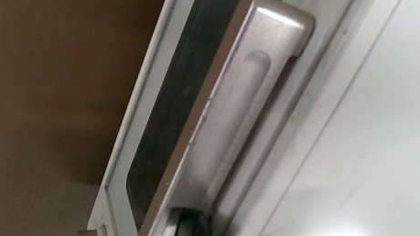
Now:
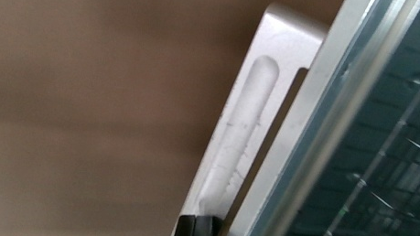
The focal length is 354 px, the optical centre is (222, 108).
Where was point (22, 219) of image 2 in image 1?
out of view
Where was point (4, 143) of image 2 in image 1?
out of view
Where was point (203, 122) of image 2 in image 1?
[33, 56]
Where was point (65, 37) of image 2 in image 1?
out of view
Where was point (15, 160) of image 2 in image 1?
out of view
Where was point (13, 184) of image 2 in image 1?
out of view
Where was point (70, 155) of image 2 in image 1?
out of view
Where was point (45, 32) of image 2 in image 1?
out of view
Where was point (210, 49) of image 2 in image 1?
out of view
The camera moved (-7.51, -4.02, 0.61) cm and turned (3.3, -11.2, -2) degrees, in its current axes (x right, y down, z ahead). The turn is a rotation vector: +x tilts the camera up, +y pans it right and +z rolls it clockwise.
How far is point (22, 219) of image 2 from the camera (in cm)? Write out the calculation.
Match in image 1: out of view, so can't triangulate
Depth ≈ 29.7 cm
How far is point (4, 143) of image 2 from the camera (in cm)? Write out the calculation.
Match in image 1: out of view, so can't triangulate
Depth ≈ 26.0 cm
